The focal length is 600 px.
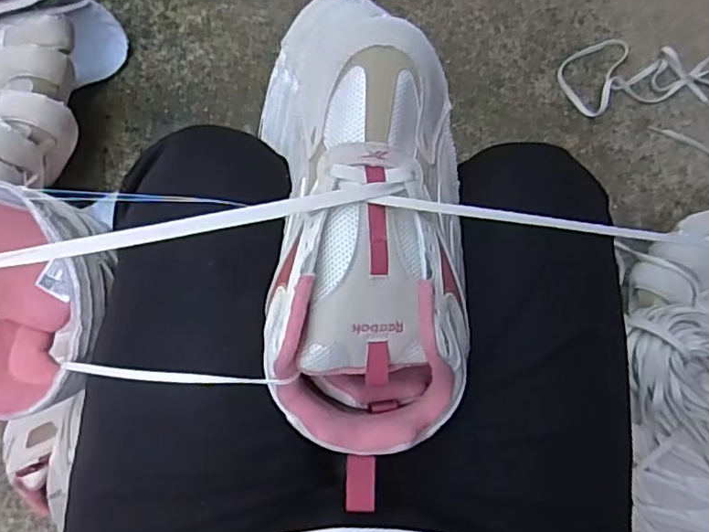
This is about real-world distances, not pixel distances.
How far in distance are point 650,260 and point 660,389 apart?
14.6 centimetres

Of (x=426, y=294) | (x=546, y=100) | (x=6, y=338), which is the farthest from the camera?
(x=546, y=100)

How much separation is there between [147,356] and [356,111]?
0.179 m

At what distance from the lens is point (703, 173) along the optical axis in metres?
0.829

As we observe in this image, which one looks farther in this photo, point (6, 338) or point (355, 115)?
point (6, 338)

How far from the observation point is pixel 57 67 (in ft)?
2.233

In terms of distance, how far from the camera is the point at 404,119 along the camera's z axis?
333 mm

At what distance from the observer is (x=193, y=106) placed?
2.753 ft

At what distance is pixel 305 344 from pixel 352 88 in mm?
141

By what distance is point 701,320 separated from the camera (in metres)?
0.641

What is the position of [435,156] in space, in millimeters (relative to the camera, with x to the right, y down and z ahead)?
(48, -65, 354)

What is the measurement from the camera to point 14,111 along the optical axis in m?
0.670

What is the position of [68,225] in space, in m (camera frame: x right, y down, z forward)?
(-0.177, -0.025, 0.374)

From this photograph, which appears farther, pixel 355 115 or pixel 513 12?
pixel 513 12

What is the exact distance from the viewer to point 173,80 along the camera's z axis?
839 mm

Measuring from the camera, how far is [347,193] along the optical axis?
32.0 cm

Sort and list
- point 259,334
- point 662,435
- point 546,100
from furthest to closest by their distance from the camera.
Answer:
1. point 546,100
2. point 662,435
3. point 259,334

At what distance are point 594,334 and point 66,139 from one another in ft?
2.059

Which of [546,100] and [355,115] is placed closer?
[355,115]

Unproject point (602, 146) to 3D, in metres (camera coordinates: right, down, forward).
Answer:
(0.347, -0.167, 0.831)

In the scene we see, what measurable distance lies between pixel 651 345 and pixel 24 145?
0.711 meters

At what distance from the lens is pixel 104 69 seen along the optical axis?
0.825 meters

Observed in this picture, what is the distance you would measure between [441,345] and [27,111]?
0.587 metres
